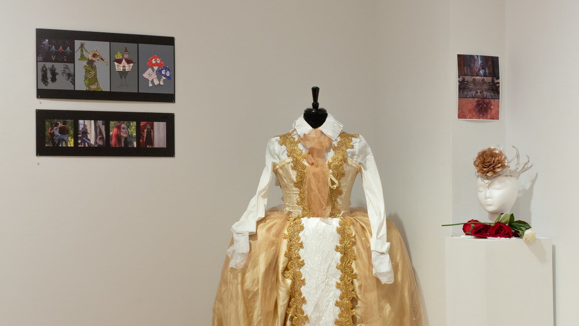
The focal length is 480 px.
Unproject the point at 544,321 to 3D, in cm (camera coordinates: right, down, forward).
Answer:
(106, 66, 198)

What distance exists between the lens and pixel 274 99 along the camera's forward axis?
3.00 metres

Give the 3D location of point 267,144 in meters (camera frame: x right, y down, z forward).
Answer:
(-0.11, -0.09, 2.40)

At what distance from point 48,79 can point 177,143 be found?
0.80 metres

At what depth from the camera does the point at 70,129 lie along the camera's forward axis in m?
2.73

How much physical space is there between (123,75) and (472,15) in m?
1.93

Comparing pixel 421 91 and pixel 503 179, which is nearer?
pixel 503 179

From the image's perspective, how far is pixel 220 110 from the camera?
2924 millimetres

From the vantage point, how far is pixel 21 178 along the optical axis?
2.67 m

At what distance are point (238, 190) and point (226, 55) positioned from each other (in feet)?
2.73

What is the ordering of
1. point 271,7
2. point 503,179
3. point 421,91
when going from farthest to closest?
point 271,7
point 421,91
point 503,179

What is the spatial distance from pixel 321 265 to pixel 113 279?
135 centimetres

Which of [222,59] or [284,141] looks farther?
[222,59]

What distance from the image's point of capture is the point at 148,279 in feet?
9.26

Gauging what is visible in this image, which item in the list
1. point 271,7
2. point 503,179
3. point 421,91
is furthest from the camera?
point 271,7

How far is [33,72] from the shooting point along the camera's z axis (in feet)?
8.86

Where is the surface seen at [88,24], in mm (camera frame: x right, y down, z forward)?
(-1167, -807, 2775)

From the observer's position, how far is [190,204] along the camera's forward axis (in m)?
2.88

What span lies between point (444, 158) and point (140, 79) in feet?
5.81

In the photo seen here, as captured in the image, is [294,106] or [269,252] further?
[294,106]

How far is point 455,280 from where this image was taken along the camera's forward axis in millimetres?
2014

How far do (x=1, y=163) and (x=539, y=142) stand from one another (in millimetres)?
2775

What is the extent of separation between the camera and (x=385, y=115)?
2953 mm
